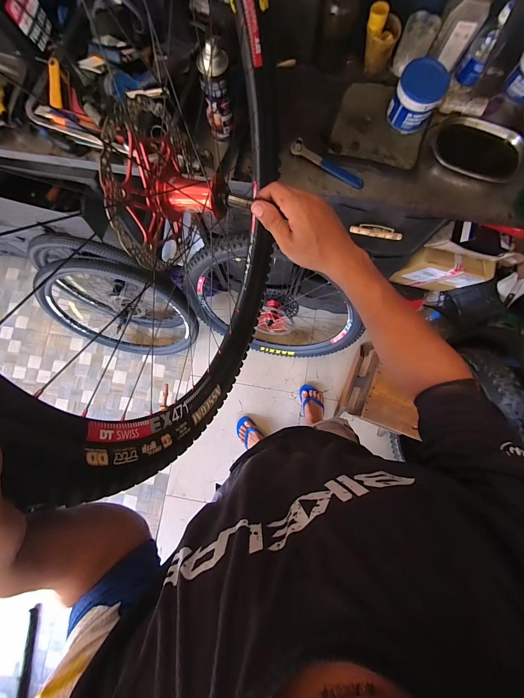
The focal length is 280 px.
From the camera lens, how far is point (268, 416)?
1.457m

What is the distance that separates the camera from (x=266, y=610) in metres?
0.186

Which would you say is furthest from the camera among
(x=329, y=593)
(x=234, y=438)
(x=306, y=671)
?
(x=234, y=438)

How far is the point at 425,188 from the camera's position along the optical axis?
26.85 inches

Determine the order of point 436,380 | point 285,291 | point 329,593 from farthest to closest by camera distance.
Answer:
point 285,291 → point 436,380 → point 329,593

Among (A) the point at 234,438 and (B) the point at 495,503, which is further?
(A) the point at 234,438

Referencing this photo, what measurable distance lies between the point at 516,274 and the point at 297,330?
89.2 centimetres

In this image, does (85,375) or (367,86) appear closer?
(367,86)

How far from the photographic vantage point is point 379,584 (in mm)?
179

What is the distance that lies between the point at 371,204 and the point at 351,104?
0.272 meters

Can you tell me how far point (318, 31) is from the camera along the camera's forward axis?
0.651 m

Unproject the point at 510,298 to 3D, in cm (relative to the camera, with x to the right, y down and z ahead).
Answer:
(100.7, -20.5, 115.4)

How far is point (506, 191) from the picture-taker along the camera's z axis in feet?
2.251

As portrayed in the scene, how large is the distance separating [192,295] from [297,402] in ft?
2.410

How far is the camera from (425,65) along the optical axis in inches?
23.75

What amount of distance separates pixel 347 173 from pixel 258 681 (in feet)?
2.706

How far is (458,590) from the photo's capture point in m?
0.168

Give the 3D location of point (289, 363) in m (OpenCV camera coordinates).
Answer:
(0.141, 0.074, 1.461)

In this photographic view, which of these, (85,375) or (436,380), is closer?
(436,380)

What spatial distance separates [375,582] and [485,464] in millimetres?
148

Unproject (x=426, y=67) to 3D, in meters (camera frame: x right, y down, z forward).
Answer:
(0.349, -0.596, 0.603)

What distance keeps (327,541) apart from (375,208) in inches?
27.92

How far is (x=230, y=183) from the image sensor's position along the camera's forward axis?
68.2 cm
